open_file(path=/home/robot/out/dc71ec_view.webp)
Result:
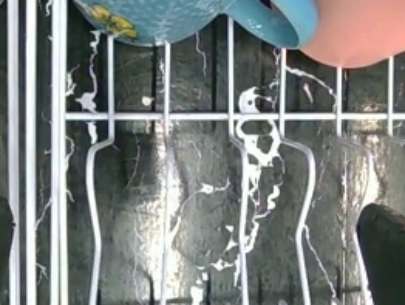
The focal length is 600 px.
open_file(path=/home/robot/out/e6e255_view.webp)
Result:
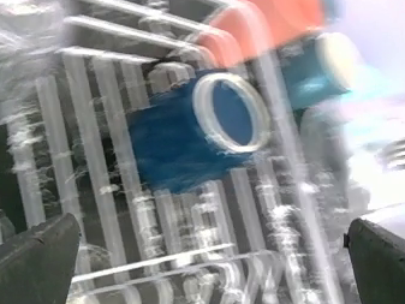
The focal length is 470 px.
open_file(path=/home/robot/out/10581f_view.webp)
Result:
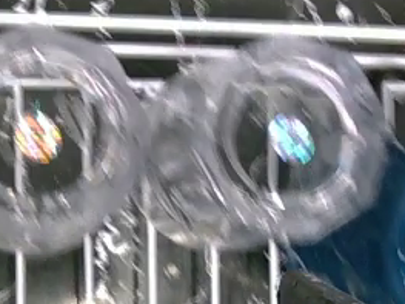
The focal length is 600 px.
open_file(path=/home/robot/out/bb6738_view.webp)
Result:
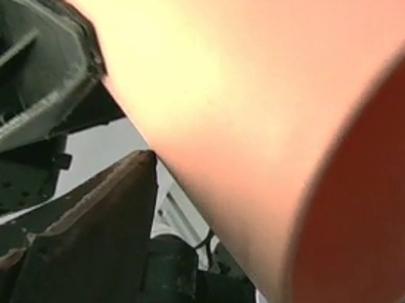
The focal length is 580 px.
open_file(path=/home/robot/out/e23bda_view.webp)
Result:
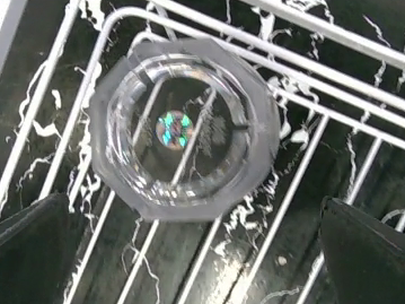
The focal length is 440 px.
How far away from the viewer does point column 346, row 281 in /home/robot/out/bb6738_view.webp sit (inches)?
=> Point column 346, row 281 in /home/robot/out/bb6738_view.webp sits about 5.5 inches away.
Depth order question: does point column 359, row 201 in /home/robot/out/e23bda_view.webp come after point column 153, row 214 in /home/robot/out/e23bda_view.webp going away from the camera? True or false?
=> true
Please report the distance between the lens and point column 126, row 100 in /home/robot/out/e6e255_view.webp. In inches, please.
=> That's 18.0 inches.
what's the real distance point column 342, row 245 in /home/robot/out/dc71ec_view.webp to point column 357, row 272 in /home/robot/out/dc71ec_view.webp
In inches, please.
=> Looks like 0.8 inches.
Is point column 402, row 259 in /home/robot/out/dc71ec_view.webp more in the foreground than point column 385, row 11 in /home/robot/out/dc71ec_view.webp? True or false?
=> true
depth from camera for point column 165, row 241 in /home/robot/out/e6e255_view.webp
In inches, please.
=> Close to 17.0 inches.
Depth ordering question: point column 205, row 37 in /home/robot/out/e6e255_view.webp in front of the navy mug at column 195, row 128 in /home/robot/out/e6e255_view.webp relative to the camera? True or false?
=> false
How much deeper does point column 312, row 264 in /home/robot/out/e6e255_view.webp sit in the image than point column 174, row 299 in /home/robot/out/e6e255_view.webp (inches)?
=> About 6.7 inches further away.
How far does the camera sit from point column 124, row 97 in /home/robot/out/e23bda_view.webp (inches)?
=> Point column 124, row 97 in /home/robot/out/e23bda_view.webp sits about 6.1 inches away.
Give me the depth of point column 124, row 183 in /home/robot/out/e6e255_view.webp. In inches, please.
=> I'd estimate 16.6 inches.
